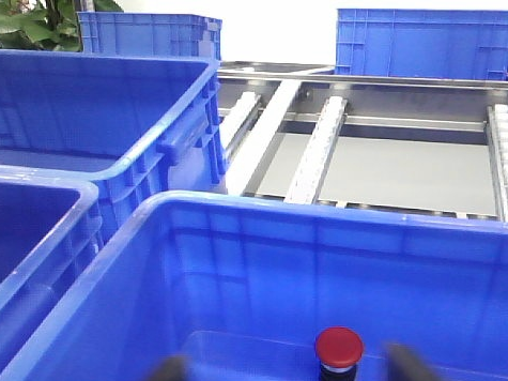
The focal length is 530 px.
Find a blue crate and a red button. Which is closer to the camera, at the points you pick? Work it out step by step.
Blue crate: pixel (381, 42), depth ≈ 136.7 cm
Red button: pixel (338, 343), depth ≈ 42.4 cm
Compare the depths: 42.4 < 136.7
Closer: red button
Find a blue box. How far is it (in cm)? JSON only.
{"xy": [108, 32], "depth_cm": 164.5}
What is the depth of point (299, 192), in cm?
75.0
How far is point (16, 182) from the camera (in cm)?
47.9
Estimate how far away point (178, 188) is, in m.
0.621
